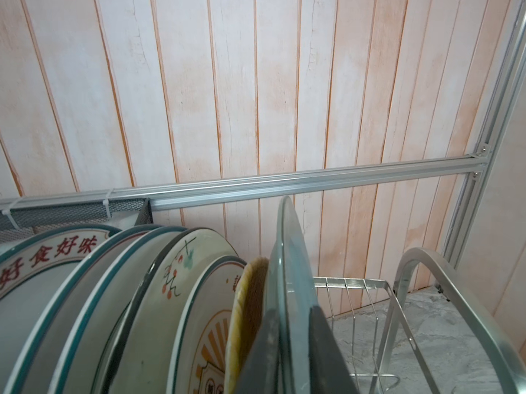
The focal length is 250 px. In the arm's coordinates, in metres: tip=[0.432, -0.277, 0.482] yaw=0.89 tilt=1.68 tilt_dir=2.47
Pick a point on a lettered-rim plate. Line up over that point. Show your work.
Lettered-rim plate: pixel (41, 257)
Spot straight below the gripper: (291, 323)
Gap right in the picture ~ -0.164 m
Gap up in the picture ~ 0.067 m
Picture right, in the arm's axes = (cos(yaw), sin(yaw)) = (cos(0.89), sin(0.89)) = (0.629, 0.777)
Picture up, in the arm's axes = (-sin(yaw), cos(yaw)) = (-0.777, 0.629)
Move = gap right * picture right + gap up * picture up = -0.164 * (0.629, 0.777) + 0.067 * (-0.777, 0.629) = (-0.155, -0.085) m
Target = tip + move = (0.432, -0.277) + (-0.155, -0.085) = (0.277, -0.362) m
Length of the move = sqrt((-0.155)**2 + (-0.085)**2) = 0.177 m
Already lined up (within 0.02 m)? 0.177 >= 0.02, so no
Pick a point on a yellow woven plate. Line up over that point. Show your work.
Yellow woven plate: pixel (250, 296)
Spot straight below the gripper: (291, 323)
Gap right in the picture ~ -0.026 m
Gap up in the picture ~ 0.054 m
Picture right, in the arm's axes = (cos(yaw), sin(yaw)) = (cos(0.89), sin(0.89)) = (0.629, 0.777)
Picture up, in the arm's axes = (-sin(yaw), cos(yaw)) = (-0.777, 0.629)
Move = gap right * picture right + gap up * picture up = -0.026 * (0.629, 0.777) + 0.054 * (-0.777, 0.629) = (-0.058, 0.014) m
Target = tip + move = (0.432, -0.277) + (-0.058, 0.014) = (0.374, -0.263) m
Length of the move = sqrt((-0.058)**2 + 0.014**2) = 0.060 m
Already lined up (within 0.02 m)? 0.060 >= 0.02, so no
